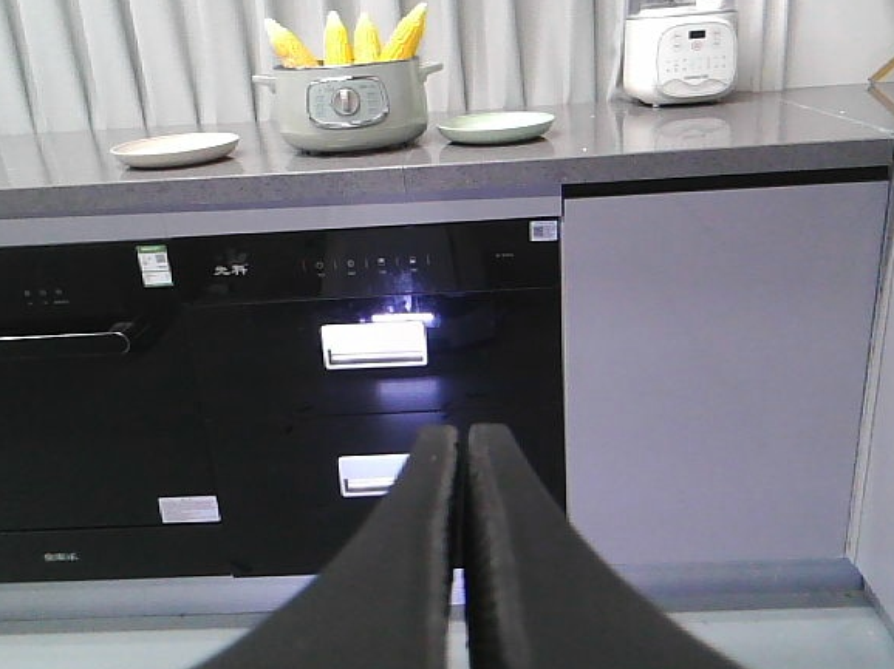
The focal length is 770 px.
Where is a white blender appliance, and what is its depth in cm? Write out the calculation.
Pixel: (679, 30)
Opposite edges: (625, 24), (735, 24)
Size in the image = 735 − 625 = 110 px
Actual size ≈ 20.2 cm
Distance from the camera = focal length × actual size / size in the image = 770 × 20.2 / 110 = 141.4 cm
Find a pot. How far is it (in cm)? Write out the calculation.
Pixel: (367, 105)
Opposite edges: (274, 113), (426, 101)
Size in the image = √((426 − 274)² + (113 − 101)²) = 152 px
Actual size ≈ 25.6 cm
Distance from the camera = focal length × actual size / size in the image = 770 × 25.6 / 152 = 129.7 cm
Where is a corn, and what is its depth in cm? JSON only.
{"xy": [401, 45], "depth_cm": 132.9}
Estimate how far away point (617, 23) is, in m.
1.600
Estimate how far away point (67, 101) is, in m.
1.711
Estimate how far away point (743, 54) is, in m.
1.604
